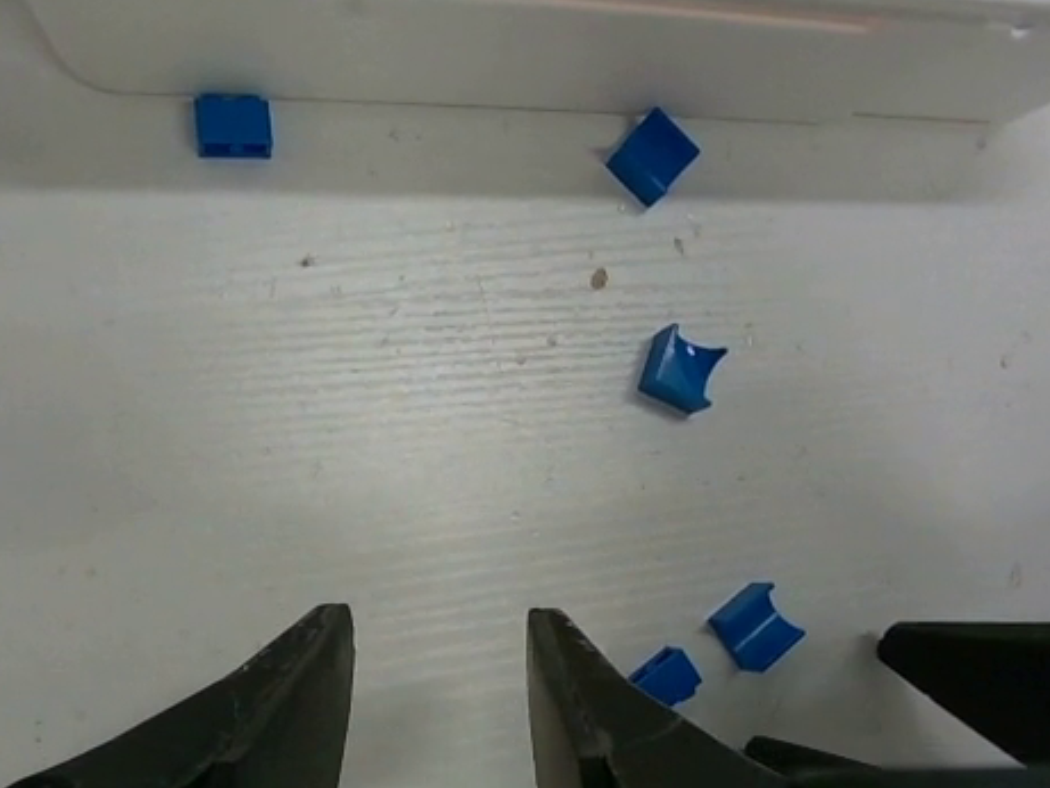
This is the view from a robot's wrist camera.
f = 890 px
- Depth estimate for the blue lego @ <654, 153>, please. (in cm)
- 22.0 centimeters
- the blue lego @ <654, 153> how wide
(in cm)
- 1.9 centimeters
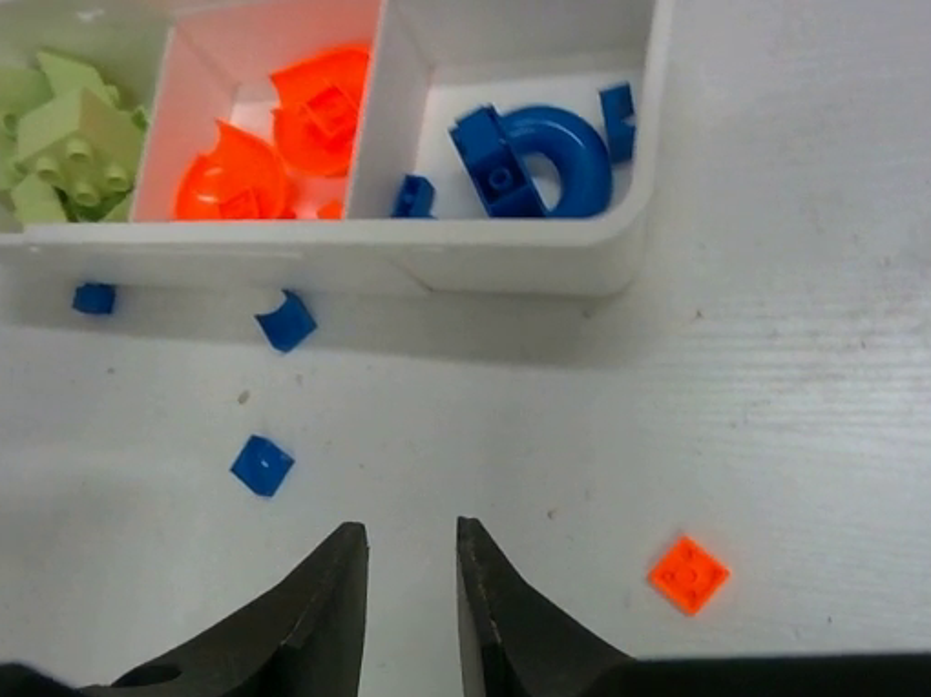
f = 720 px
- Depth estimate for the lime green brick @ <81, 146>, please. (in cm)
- 24.7 centimeters
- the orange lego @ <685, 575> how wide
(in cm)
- 1.5 centimeters
